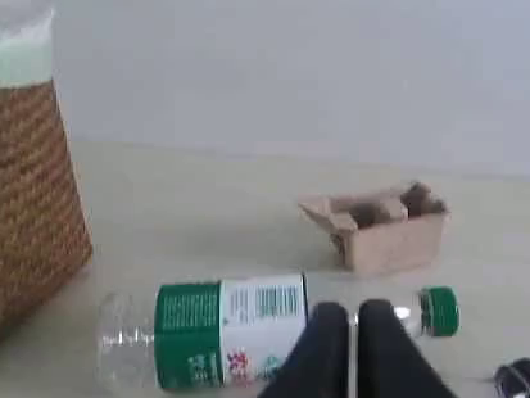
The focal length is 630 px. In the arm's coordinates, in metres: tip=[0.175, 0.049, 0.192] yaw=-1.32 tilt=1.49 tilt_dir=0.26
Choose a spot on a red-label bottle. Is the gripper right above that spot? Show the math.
Red-label bottle: at (522, 388)
Going straight down, the gripper lands: below the picture
Offset right in the picture ≈ 0.092 m
Offset up in the picture ≈ 0.169 m
Picture right, in the arm's axes = (cos(yaw), sin(yaw)) = (cos(-1.32), sin(-1.32)) = (0.248, -0.969)
Picture up, in the arm's axes = (-sin(yaw), cos(yaw)) = (0.969, 0.248)
Move = offset right × picture right + offset up × picture up = 0.092 × (0.248, -0.969) + 0.169 × (0.969, 0.248) = (0.187, -0.047) m
Goal = tip + move = (0.175, 0.049) + (0.187, -0.047) = (0.362, 0.002) m
Length of the move = √(0.187² + (-0.047)²) = 0.193 m
Lined up (within 0.02 m)? 0.193 ≥ 0.02, so no
